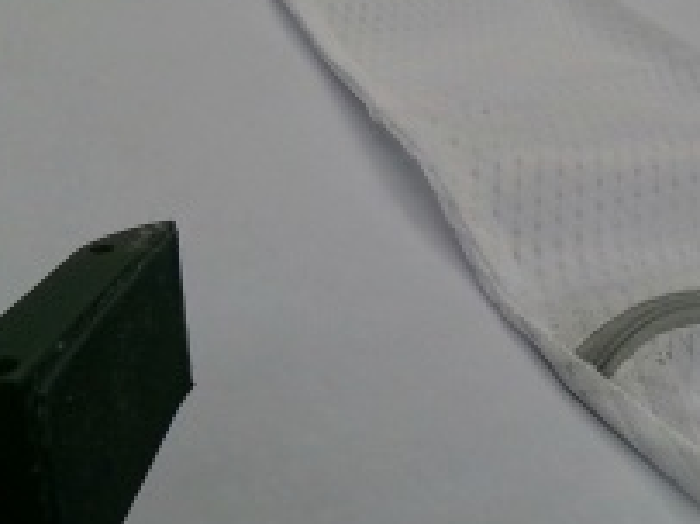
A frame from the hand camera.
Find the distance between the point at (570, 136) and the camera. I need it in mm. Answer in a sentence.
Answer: The depth of the point at (570, 136) is 266 mm.
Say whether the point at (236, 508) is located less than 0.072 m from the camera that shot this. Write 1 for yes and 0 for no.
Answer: 0
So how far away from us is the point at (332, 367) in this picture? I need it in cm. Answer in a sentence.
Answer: Along the camera's viewing axis, the point at (332, 367) is 18.7 cm out.
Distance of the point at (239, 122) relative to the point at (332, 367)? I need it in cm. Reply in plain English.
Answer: Straight-line distance, the point at (332, 367) to the point at (239, 122): 10.8 cm.
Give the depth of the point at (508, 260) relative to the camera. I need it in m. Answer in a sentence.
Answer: The point at (508, 260) is at a depth of 0.216 m.
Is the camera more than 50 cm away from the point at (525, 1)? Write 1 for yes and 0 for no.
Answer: 0
